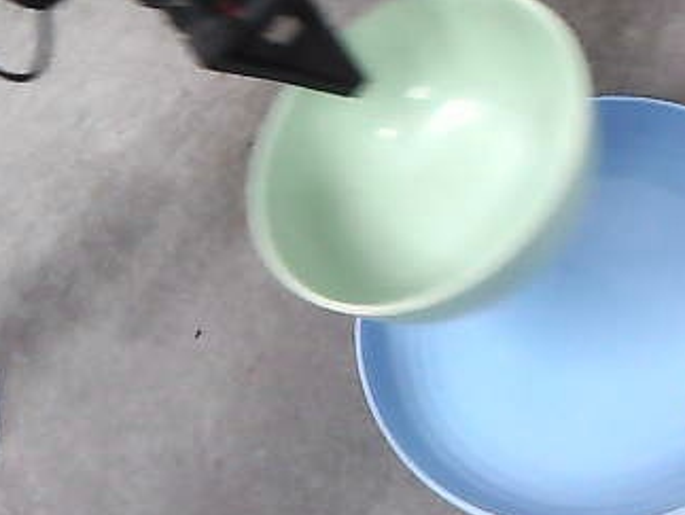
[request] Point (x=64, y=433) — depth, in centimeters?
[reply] Around 51.5 centimeters.
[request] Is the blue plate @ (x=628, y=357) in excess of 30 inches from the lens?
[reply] Nope.
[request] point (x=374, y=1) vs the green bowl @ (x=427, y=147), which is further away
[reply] Point (x=374, y=1).
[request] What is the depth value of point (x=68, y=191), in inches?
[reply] Around 24.0 inches.
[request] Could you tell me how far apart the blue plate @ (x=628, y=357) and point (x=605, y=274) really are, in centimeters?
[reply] Around 3.9 centimeters.
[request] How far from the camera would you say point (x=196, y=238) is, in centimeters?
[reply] Around 54.2 centimeters.
